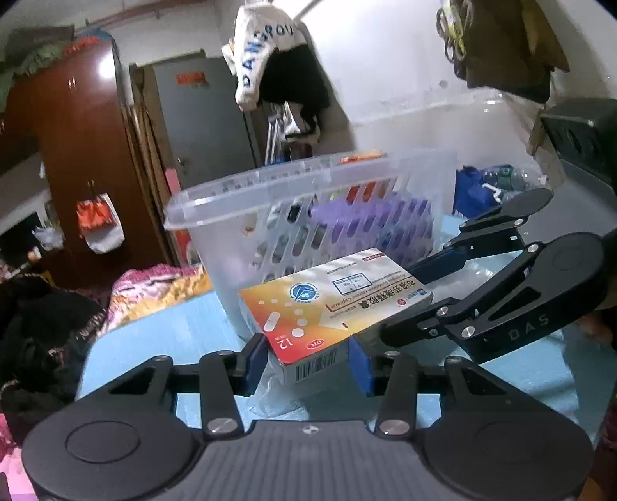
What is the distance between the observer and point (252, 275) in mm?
211

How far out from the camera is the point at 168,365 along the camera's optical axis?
0.280ft

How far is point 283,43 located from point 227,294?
145.4 cm

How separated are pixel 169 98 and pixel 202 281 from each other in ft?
6.563

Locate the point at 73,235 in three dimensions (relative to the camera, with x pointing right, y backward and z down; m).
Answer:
(-1.879, -1.755, -0.169)

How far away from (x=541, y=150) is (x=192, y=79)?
2674mm

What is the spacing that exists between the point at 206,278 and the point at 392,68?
111.1cm

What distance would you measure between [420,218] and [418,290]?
0.104 metres

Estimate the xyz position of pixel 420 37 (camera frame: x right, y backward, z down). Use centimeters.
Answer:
(38.2, -74.7, -75.0)

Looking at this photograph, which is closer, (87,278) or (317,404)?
(317,404)

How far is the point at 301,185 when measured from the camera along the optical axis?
19.3cm

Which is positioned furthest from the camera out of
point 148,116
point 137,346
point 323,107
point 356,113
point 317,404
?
point 148,116

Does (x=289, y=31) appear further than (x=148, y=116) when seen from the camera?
No

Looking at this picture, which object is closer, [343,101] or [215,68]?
[343,101]

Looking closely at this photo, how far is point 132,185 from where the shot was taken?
193.6 cm

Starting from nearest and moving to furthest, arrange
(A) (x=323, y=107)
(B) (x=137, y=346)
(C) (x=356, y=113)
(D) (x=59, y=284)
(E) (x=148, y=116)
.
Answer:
(B) (x=137, y=346)
(C) (x=356, y=113)
(A) (x=323, y=107)
(D) (x=59, y=284)
(E) (x=148, y=116)

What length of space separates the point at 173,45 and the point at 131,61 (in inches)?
17.74

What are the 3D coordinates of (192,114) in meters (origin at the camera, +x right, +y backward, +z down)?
(-1.035, -2.276, -1.253)

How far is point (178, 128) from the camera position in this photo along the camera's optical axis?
2.242 metres

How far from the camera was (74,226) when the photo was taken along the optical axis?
1.749 meters

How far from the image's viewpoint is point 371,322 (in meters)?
0.167

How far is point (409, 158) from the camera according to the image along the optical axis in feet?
0.746

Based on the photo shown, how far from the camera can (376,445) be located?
0.051 metres
